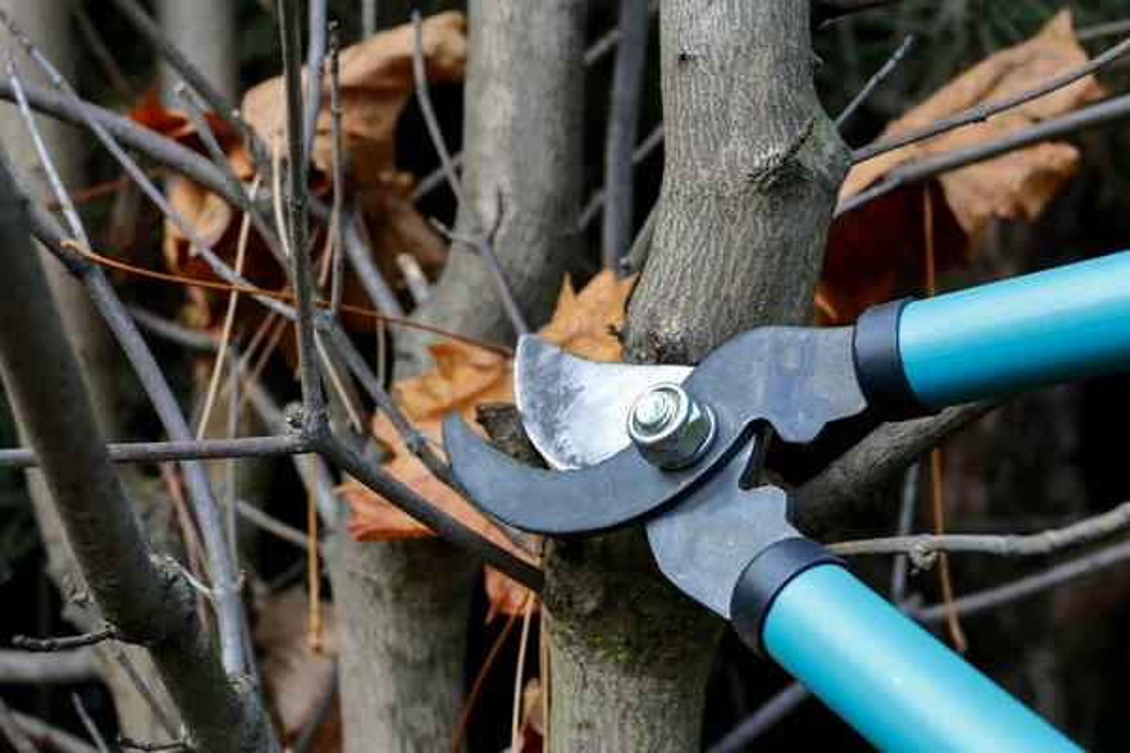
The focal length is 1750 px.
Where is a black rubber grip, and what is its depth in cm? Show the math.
Location: (884, 364)
Endpoints: (871, 307), (897, 420)
Size in the image = √((897 − 871)² + (420 − 307)²) = 116 px
Actual size ≈ 3.3 cm
Distance from the camera = focal length × actual size ÷ size in the image = 1750 × 3.3 ÷ 116 = 49.8 cm
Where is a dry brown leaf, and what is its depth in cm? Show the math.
Location: (462, 398)
Endpoints: (379, 537), (609, 270)
Size in the image = √((609 − 379)² + (537 − 270)²) = 352 px
Actual size ≈ 13.0 cm
Distance from the camera = focal length × actual size ÷ size in the image = 1750 × 13.0 ÷ 352 = 64.6 cm
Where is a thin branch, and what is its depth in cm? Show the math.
Location: (338, 172)
Endpoints: (334, 21), (334, 319)
Size in the image = 319 − 21 = 298 px
Actual size ≈ 9.8 cm
Distance from the camera = focal length × actual size ÷ size in the image = 1750 × 9.8 ÷ 298 = 57.6 cm
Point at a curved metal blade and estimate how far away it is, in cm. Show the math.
Location: (579, 401)
Endpoints: (518, 400), (680, 383)
Size in the image = √((680 − 518)² + (400 − 383)²) = 163 px
Actual size ≈ 5.0 cm
Distance from the camera = focal length × actual size ÷ size in the image = 1750 × 5.0 ÷ 163 = 53.7 cm
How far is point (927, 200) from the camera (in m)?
0.701
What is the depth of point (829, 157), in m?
0.537
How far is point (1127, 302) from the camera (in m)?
0.468
